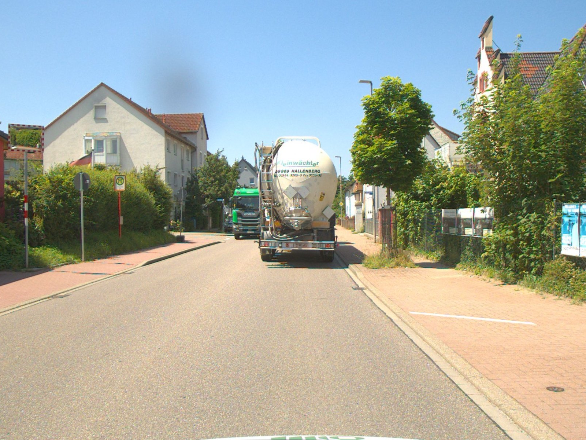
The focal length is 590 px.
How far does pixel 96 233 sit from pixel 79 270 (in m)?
5.42

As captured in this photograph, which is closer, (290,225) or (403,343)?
(403,343)

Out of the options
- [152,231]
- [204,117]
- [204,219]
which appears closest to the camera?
[152,231]

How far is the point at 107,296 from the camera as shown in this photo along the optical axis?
12200 millimetres

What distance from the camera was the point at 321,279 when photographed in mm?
14913

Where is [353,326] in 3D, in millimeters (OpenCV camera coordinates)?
(876, 1462, 8544)

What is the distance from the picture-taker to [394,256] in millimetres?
17260

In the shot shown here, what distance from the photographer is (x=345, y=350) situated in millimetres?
7047

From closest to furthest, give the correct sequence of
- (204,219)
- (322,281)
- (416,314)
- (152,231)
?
(416,314)
(322,281)
(152,231)
(204,219)

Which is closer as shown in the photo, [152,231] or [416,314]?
[416,314]

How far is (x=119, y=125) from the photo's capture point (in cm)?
5050

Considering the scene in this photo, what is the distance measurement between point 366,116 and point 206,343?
10.8 m

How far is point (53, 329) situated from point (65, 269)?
9508 mm

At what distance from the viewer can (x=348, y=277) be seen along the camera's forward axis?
608 inches

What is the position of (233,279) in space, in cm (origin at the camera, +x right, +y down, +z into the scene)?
(-145, 139, 1441)

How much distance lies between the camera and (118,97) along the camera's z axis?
50406mm

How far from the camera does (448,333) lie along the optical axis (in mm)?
7750

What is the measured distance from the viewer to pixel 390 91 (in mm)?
16634

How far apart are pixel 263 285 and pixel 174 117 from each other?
175 feet

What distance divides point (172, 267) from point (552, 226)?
39.0ft

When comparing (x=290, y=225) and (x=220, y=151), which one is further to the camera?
(x=220, y=151)

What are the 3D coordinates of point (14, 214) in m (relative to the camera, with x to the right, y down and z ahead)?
(-8.87, -0.16, 18.75)

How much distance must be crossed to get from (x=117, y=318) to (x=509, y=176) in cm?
845
